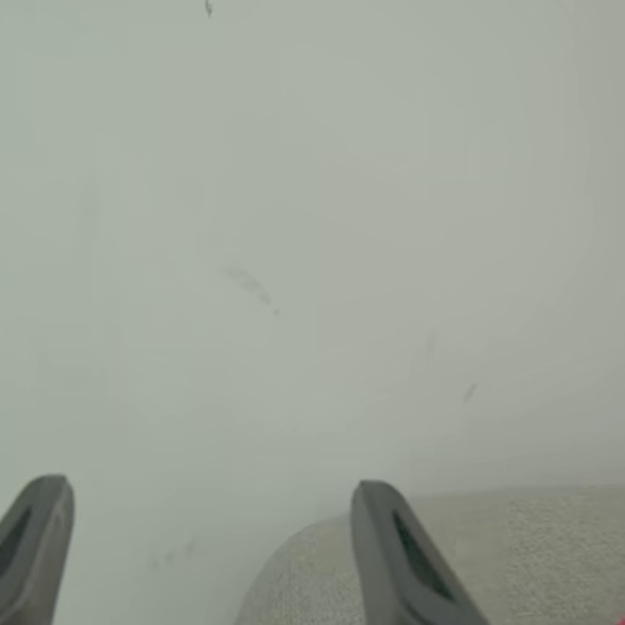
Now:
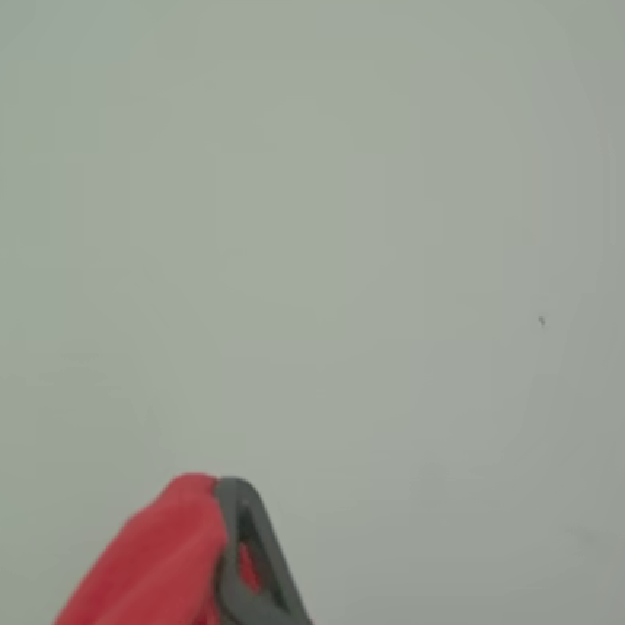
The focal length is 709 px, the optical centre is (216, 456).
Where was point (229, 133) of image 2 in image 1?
out of view
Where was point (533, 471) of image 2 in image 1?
[192, 192]
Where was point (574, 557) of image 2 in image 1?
[229, 297]
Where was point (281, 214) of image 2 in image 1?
out of view
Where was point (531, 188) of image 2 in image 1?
out of view
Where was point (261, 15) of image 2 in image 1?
out of view
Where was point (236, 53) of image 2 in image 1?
out of view
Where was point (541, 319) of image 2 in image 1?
out of view
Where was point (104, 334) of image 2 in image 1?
out of view
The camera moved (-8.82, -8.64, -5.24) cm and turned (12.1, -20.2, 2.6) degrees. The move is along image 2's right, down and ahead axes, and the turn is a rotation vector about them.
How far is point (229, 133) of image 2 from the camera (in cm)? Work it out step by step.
In image 1: out of view, so can't triangulate
Depth by eye ≈ 51.8 cm
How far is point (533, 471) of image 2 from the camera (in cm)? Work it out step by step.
In image 1: (192, 192)
Lens distortion: small
Without the rotation = (192, 192) rotated by (-12.1, 20.2, -2.6) degrees = (436, 341)
Shift in y = 341 − 471 = -130 px
Pixels from centre = 341 − 456 = -115 px
Depth = (focal length × move down − pixels from centre × move ahead) ÷ shift = (709 × (-8.64) − (-115) × (-5.24)) ÷ (-130) = (-6125.76 − 602.6) ÷ (-130) = -6728.36 ÷ (-130) = 51.8 cm
